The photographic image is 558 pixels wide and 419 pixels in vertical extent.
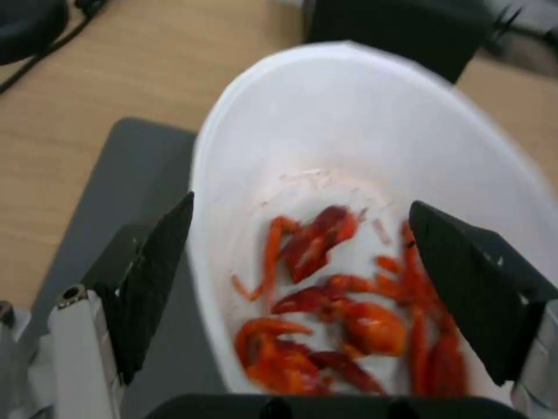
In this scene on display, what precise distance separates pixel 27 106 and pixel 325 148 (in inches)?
11.41

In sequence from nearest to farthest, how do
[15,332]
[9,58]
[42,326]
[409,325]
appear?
[15,332], [42,326], [409,325], [9,58]

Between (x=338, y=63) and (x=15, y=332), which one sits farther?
(x=338, y=63)

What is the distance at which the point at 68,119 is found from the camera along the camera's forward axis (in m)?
0.274

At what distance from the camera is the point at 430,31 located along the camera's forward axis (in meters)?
0.325

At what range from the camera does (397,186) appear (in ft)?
0.864

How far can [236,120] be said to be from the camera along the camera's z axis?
20.0 cm

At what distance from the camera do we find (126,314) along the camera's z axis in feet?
0.266

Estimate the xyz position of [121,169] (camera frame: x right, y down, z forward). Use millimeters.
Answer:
(-145, -29, 257)

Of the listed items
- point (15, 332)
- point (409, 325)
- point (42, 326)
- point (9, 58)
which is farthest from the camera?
point (9, 58)

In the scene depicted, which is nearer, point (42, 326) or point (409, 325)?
point (42, 326)

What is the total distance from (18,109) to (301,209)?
28.0 cm

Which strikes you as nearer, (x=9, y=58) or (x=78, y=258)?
(x=78, y=258)

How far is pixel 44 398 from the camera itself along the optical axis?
0.072 m

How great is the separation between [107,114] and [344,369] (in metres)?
0.285

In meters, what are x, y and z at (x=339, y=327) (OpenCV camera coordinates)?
(0.046, 0.067, 0.215)

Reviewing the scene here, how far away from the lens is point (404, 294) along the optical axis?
0.233 m

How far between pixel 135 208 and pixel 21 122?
0.133 m

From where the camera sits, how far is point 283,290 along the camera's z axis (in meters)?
0.223

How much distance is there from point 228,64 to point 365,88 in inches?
7.51

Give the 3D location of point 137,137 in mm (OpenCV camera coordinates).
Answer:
(-141, -55, 278)

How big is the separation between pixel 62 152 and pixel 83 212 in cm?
6.0

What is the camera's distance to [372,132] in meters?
0.260
